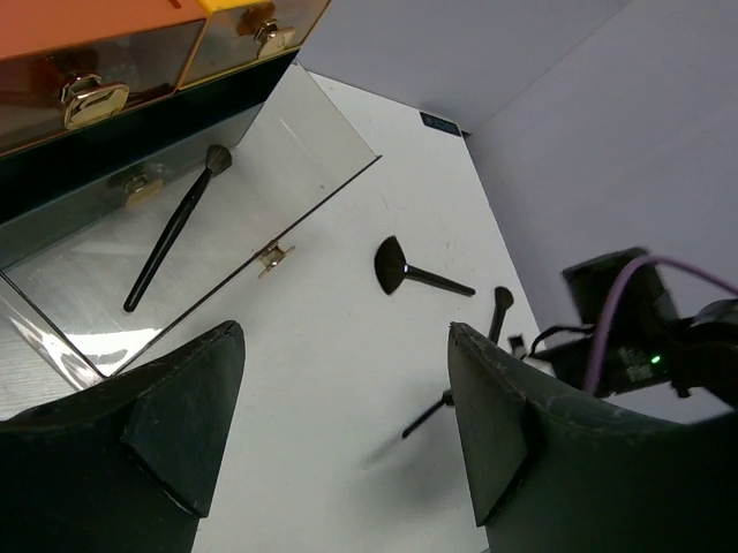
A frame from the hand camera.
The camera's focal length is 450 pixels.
1. The gold knob at pixel (90, 103) — how long is it? I need it in centimeters. Roughly is fine. Say it as you would aloud.
three centimetres
2. Can you estimate how far the orange-topped box at pixel (81, 60) is from the gold knob at pixel (90, 103)? I need it in centimeters. Roughly is fine. Say it as you would aloud.
two centimetres
